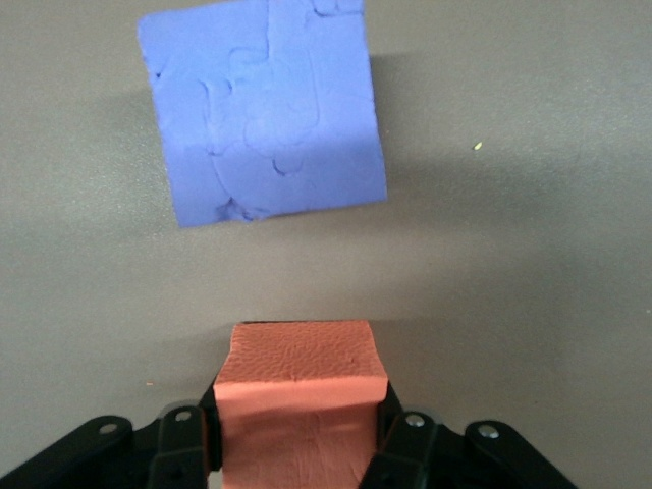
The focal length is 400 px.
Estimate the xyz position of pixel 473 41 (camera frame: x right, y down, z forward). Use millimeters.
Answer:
(58, -83, 157)

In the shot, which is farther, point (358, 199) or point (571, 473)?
point (571, 473)

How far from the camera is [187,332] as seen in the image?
17.6cm

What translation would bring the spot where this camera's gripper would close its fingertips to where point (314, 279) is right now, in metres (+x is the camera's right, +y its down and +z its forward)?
(0.004, -0.049, 0.008)

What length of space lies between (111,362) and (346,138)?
0.150 meters

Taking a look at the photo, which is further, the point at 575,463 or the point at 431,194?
the point at 575,463

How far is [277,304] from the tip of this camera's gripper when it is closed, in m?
0.041

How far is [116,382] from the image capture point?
180mm

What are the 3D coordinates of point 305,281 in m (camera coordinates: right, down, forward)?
(-0.011, 0.014, 0.173)

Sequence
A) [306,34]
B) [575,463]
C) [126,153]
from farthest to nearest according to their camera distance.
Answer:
[575,463], [126,153], [306,34]

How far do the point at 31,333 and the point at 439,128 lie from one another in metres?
0.200

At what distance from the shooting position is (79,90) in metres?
0.159

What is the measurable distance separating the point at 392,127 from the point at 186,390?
14.8 cm

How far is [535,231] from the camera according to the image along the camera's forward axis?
170 millimetres

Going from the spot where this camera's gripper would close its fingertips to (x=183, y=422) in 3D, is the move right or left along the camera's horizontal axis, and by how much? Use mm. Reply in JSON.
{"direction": "left", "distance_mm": 31}

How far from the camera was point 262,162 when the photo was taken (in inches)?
4.20

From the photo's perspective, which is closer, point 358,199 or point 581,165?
point 358,199

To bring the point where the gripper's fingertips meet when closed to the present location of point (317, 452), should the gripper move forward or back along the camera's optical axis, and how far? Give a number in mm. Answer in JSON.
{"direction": "back", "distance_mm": 36}

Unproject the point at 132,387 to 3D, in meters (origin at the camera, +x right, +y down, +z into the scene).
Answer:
(-0.090, 0.064, 0.180)

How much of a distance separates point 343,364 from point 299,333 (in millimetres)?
31

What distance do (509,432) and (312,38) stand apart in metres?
0.119

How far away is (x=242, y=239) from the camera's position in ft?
0.557

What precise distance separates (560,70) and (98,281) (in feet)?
0.704

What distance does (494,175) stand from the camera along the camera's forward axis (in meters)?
0.166

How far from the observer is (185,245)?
0.170 metres

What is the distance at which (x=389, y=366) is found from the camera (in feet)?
0.588

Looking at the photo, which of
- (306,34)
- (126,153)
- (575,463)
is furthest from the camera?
(575,463)
